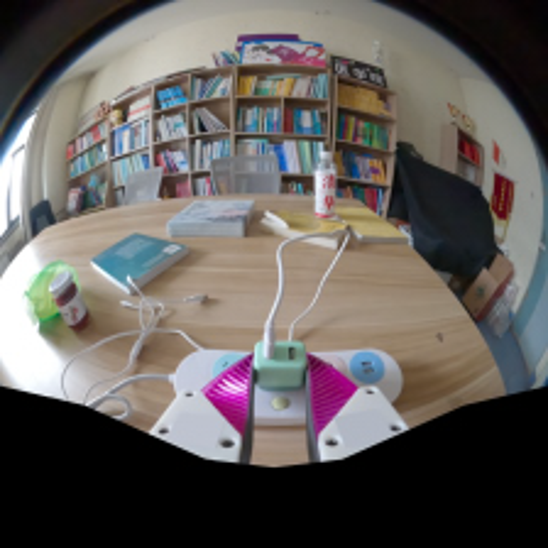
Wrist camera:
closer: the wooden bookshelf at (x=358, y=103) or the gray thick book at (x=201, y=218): The gray thick book
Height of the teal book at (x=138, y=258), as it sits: 2.2 cm
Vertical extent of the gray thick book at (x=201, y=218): 4.7 cm
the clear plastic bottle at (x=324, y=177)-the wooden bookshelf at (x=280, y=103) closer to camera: The clear plastic bottle
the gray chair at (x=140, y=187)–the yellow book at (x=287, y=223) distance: 180.4 cm
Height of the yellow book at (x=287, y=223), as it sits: 4.4 cm
